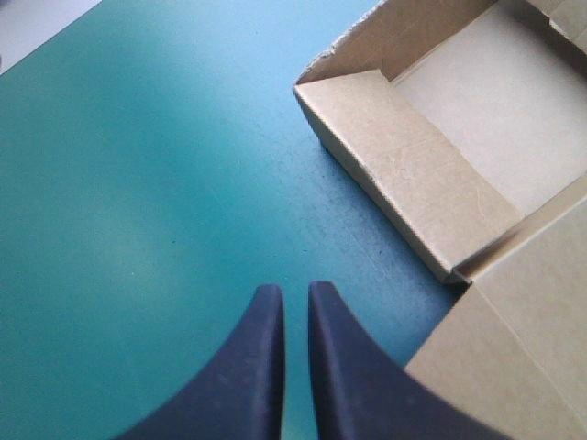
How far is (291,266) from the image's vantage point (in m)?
0.424

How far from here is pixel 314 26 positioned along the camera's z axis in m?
0.491

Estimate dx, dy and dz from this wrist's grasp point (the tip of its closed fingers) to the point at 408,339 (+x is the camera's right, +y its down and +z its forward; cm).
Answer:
(9.7, 8.7, 26.0)

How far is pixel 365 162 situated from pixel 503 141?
0.165 m

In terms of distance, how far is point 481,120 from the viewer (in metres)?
0.415

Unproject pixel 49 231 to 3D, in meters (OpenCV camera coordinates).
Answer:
(-0.267, 0.038, 0.507)

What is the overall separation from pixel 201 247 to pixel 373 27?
259 millimetres

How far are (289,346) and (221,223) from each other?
0.449 feet

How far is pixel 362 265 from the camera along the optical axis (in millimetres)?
407

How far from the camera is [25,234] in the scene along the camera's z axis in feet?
1.689

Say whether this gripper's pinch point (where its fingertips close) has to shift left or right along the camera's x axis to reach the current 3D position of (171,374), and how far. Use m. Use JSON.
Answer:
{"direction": "left", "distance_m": 0.112}

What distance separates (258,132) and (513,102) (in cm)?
24.2

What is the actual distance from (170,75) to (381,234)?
30.3 centimetres

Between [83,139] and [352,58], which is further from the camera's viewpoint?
[83,139]

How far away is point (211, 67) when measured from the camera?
0.512 meters

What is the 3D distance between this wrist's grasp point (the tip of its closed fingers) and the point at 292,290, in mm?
302

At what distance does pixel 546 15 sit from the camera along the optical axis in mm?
404

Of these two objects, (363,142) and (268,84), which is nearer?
(363,142)

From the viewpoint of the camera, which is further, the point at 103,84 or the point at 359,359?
the point at 103,84

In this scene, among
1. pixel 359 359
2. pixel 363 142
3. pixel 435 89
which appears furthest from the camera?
pixel 435 89

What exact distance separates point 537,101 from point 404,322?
22.8cm

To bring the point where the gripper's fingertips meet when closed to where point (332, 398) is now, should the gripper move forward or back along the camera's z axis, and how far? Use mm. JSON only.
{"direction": "back", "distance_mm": 50}

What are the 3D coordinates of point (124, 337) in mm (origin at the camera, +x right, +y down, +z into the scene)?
(-162, 138, 448)

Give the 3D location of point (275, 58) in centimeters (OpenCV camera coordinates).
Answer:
(-1.5, -15.2, 49.3)

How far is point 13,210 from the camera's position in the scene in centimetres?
52.8

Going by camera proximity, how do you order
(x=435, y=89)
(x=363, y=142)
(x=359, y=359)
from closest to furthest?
(x=359, y=359) → (x=363, y=142) → (x=435, y=89)

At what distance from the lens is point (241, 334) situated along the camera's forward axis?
9.0 cm
